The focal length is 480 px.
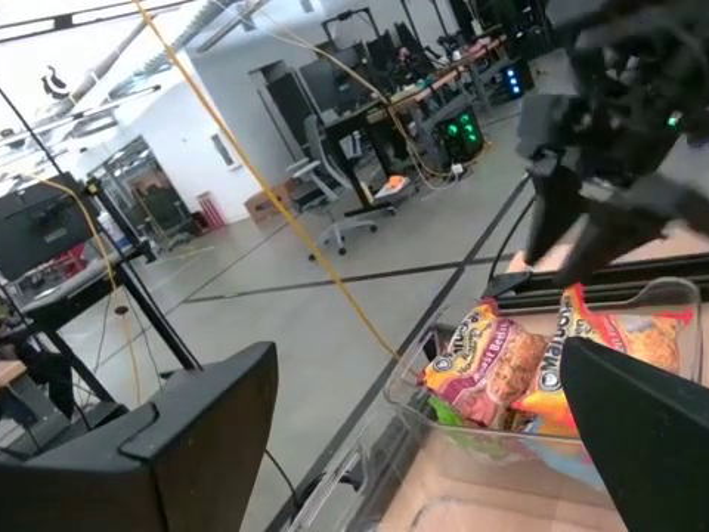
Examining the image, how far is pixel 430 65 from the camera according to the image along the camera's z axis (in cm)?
507.8

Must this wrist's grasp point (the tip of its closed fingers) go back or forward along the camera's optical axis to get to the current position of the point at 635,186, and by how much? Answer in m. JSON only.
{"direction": "forward", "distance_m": 0.183}

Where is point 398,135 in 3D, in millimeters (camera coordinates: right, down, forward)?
(420, -1256, 4597)

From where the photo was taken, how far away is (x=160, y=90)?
568.6 centimetres

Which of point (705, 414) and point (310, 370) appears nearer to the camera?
point (705, 414)

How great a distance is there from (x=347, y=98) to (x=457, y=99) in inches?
47.17

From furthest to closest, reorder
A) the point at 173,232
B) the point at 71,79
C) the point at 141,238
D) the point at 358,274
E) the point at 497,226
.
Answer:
the point at 173,232 → the point at 71,79 → the point at 358,274 → the point at 497,226 → the point at 141,238

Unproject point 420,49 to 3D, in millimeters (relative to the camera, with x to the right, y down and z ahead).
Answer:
(698, -2293, 5048)

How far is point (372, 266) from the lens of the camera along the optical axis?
3.54 m

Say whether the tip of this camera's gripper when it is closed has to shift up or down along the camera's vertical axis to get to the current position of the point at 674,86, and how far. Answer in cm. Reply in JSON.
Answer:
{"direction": "up", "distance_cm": 13.5}

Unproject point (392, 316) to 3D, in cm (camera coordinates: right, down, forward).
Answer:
(21.6, 29.1, 272.3)

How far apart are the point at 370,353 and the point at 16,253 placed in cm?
177.1

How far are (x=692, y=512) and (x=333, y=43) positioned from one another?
5.49 metres

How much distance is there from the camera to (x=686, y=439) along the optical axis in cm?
6.7

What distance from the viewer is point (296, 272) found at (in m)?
4.17

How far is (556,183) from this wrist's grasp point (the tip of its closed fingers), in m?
0.30

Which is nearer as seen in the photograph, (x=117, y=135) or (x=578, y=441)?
(x=578, y=441)

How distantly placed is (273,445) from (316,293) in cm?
155.8

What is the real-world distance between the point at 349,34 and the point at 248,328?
3.37 meters

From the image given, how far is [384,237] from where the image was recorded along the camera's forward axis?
3.98 m

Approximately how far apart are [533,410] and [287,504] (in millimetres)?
1671

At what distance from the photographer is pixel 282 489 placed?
1.88m

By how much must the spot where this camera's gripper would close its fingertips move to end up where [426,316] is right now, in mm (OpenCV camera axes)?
(368, 252, 2429)

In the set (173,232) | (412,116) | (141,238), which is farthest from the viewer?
(173,232)

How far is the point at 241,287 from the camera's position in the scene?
180.46 inches

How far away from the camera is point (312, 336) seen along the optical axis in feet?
9.85

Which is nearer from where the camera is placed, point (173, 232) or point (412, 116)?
point (412, 116)
